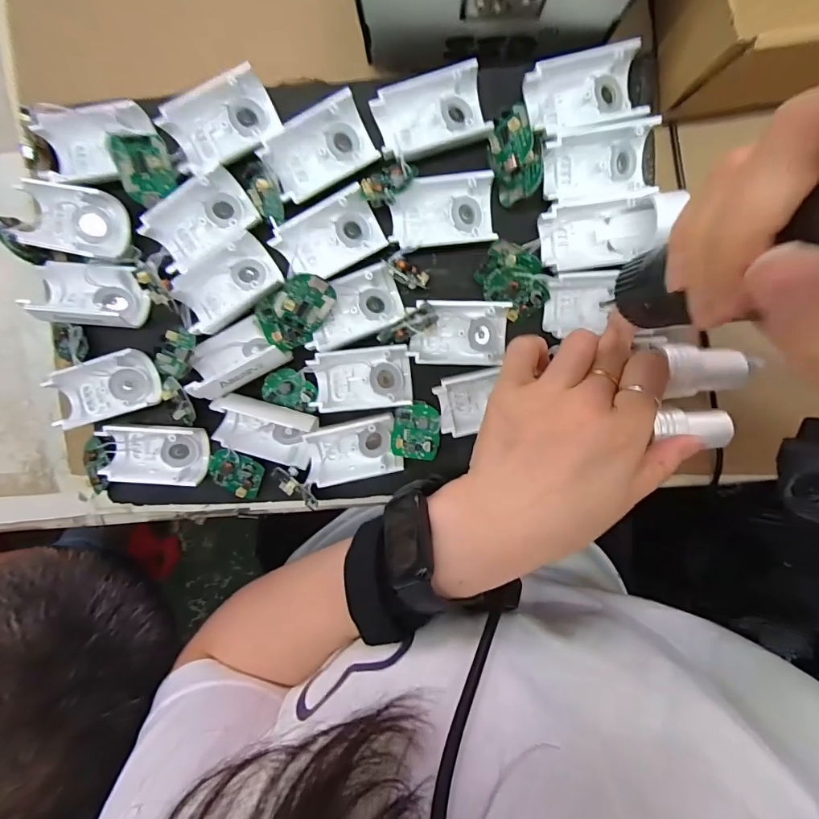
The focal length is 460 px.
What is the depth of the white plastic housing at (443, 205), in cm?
25.2
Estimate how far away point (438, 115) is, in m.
0.23
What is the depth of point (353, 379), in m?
0.26
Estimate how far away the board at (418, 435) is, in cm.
27.7
